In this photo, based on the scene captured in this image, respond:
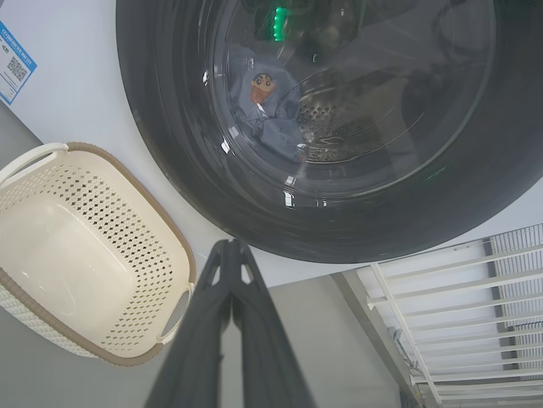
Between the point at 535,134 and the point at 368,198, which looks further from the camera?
the point at 368,198

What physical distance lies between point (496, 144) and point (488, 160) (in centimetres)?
1.7

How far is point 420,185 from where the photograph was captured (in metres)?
0.338

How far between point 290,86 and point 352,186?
0.158 meters

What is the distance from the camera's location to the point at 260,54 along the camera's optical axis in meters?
0.346

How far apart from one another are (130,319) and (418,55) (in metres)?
0.530

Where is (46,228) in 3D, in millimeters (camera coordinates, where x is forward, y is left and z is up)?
(377, 339, -37)

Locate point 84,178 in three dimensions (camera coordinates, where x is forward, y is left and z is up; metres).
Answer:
(0.373, 0.273, 0.037)

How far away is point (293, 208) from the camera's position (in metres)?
0.379

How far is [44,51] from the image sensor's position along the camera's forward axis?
0.301m

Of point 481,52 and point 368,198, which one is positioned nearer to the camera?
point 481,52

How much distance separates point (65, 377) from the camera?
326 millimetres

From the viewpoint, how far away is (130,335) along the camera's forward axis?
1.297ft

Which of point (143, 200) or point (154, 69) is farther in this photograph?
point (143, 200)

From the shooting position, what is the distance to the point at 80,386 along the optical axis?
33.7 cm

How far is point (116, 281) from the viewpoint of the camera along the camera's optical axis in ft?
1.482

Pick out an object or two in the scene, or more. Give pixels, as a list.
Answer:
- white barred rack [471,306]

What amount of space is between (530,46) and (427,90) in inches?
3.52
